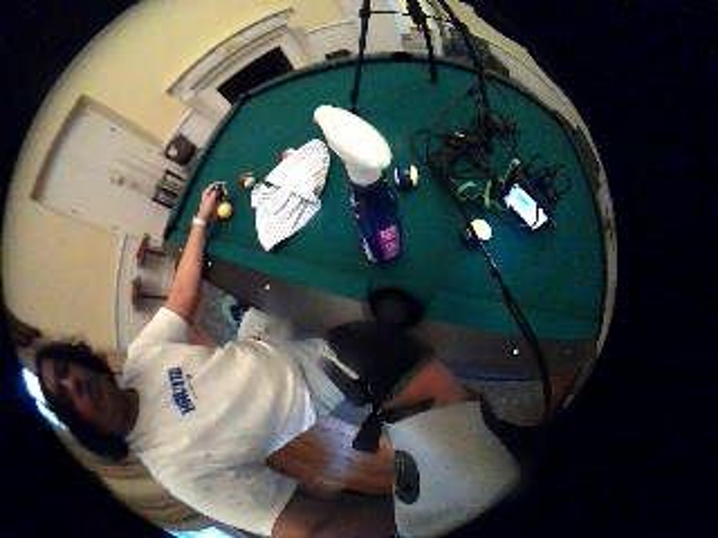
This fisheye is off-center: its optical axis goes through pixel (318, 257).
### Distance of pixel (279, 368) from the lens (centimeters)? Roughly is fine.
I'd say 46 cm.

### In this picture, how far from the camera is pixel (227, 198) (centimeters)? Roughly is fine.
Maybe 65 cm.

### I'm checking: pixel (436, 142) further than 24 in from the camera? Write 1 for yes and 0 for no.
0

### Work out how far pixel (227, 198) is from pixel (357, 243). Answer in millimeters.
Straight line: 573 mm.

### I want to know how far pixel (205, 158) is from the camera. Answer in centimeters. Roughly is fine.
Its depth is about 87 cm.

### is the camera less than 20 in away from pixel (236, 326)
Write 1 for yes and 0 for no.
0

